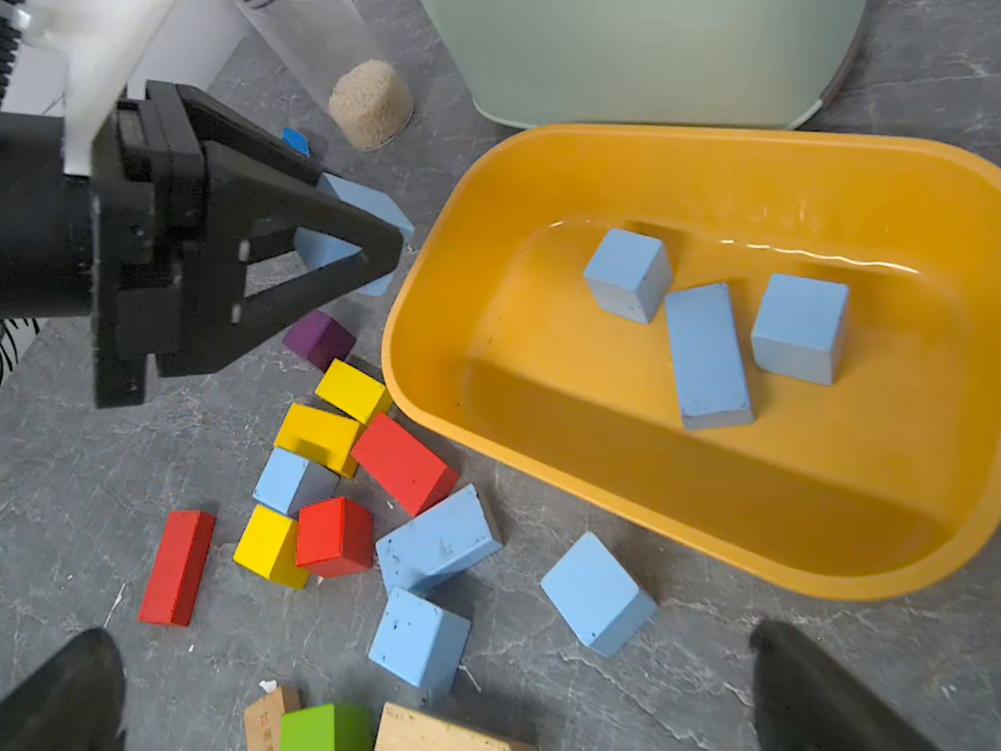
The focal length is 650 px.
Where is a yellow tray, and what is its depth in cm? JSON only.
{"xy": [850, 496], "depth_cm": 25.2}
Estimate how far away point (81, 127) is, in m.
0.17
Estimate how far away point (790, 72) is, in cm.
30.4
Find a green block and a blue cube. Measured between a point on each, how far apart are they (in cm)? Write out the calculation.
Green block: pixel (328, 737), depth ≈ 27.9 cm
Blue cube: pixel (418, 645), depth ≈ 28.0 cm
Difference across the image ≈ 5.3 cm
Depth difference = 28.0 − 27.9 = 0.1 cm
Distance = √(difference across the image² + depth difference²) = √(5.3² + 0.1²) = 5.3 cm
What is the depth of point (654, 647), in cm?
26.3
